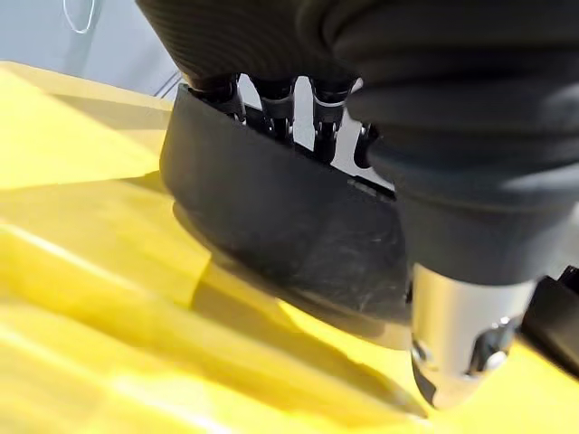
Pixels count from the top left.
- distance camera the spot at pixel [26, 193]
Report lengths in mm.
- around 98 mm
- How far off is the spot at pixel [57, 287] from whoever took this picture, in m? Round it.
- around 0.08 m
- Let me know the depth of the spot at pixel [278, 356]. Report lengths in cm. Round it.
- around 9 cm
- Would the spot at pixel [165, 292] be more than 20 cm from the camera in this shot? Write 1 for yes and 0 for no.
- 0
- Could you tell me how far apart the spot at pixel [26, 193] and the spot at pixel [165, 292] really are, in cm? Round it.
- around 6 cm
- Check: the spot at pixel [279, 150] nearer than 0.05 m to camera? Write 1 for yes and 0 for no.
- 0
